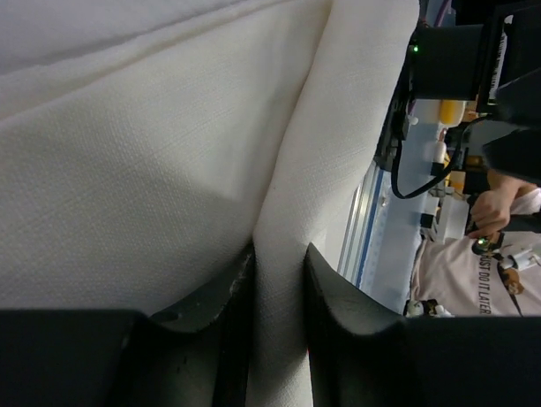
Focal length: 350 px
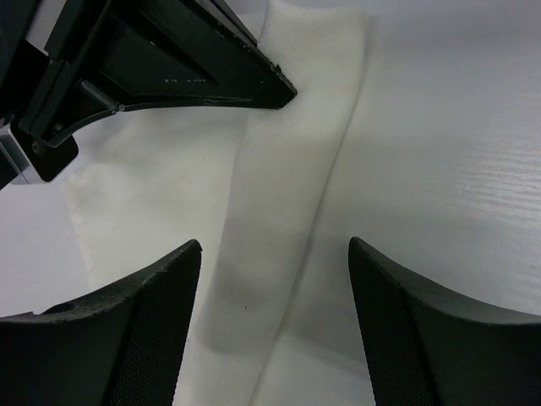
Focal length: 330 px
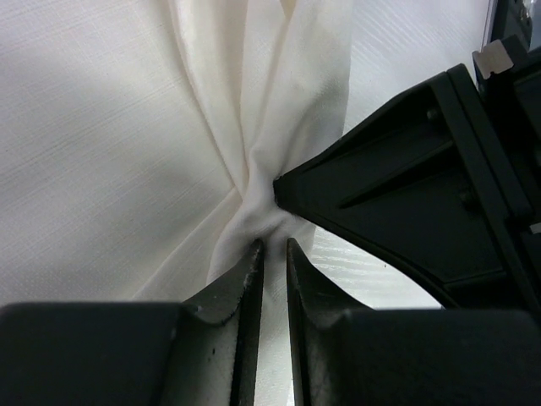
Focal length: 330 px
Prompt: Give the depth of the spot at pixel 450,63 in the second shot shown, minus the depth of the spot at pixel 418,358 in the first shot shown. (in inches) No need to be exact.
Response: 4

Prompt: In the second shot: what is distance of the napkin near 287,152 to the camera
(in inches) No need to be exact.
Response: 6

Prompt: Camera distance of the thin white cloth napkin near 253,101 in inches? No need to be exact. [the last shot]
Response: 6

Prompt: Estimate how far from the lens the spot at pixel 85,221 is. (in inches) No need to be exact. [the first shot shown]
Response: 3

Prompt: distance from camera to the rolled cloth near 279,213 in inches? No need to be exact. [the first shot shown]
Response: 5

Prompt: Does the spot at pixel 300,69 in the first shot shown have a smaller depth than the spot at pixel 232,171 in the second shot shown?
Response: yes

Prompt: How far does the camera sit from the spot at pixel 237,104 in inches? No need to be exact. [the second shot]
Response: 6

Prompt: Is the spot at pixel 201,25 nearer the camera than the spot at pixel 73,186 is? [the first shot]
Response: no

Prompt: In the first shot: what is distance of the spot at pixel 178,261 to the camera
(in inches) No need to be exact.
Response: 4

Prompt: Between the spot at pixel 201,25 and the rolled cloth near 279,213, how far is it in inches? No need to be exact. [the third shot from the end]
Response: 3

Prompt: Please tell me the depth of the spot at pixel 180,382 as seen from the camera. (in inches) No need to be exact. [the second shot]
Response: 8

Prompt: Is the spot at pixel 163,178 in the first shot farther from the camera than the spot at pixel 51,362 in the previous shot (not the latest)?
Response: yes

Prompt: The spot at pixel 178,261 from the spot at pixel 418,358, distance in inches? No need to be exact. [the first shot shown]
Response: 3

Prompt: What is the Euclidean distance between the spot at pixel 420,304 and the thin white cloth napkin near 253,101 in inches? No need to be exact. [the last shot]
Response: 8

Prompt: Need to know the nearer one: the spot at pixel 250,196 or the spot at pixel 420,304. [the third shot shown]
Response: spot at pixel 250,196

